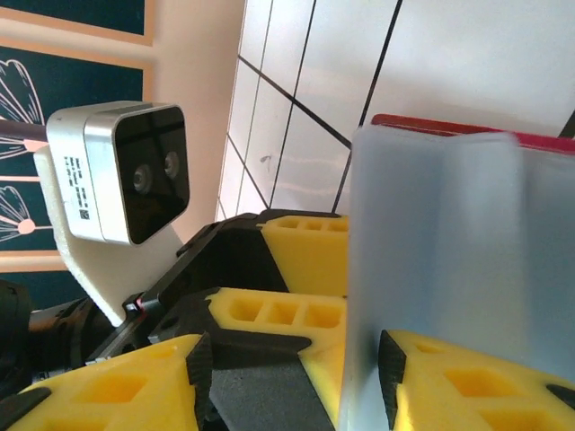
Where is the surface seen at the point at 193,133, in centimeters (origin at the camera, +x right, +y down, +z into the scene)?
(-14.3, -13.1, 54.1)

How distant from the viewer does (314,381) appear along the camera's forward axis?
0.090 m

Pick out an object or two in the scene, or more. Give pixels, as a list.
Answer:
- upright sleeves [431, 252]

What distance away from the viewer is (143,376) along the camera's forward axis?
69mm

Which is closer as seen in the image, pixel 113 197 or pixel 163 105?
pixel 113 197

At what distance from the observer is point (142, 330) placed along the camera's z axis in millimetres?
119

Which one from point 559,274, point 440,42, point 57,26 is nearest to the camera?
point 559,274

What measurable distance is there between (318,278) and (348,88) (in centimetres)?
11.4

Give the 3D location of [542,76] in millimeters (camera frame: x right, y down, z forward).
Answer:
(76, -42, 104)

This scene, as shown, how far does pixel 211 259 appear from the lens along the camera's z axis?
15.2 centimetres

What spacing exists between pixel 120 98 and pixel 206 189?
0.186m

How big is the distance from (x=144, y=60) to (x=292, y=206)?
347 millimetres

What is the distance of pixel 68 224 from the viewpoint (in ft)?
0.366

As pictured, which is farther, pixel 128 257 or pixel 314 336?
pixel 128 257

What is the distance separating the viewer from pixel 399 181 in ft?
0.276

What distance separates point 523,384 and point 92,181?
0.372 ft

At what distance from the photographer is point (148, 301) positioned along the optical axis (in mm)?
120

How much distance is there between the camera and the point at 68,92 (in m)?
0.469
